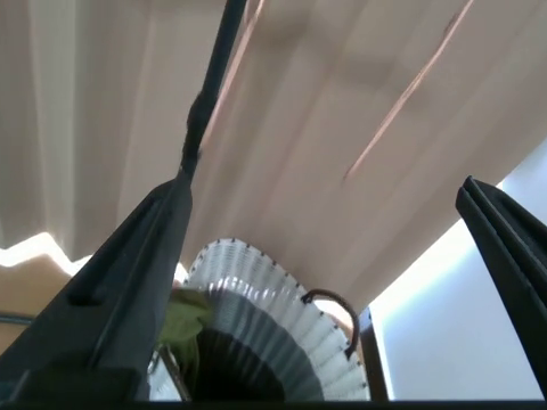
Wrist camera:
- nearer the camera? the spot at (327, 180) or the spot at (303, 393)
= spot at (303, 393)
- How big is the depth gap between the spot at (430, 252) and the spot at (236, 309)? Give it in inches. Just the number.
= 7.2
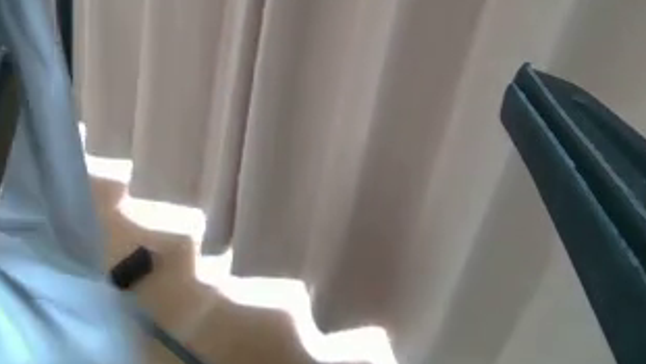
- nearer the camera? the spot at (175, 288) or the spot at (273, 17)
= spot at (273, 17)
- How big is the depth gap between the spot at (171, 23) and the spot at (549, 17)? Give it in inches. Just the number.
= 9.4
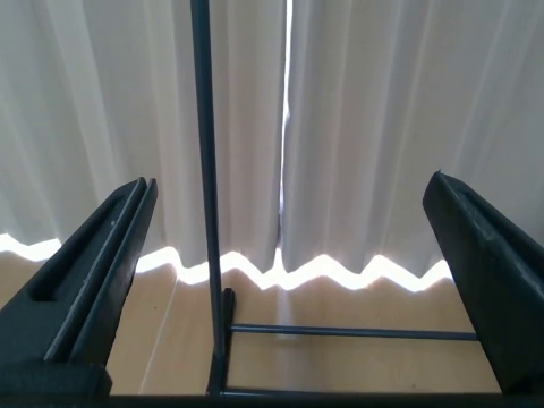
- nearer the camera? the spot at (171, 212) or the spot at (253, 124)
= spot at (253, 124)
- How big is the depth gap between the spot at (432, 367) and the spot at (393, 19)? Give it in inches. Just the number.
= 6.3
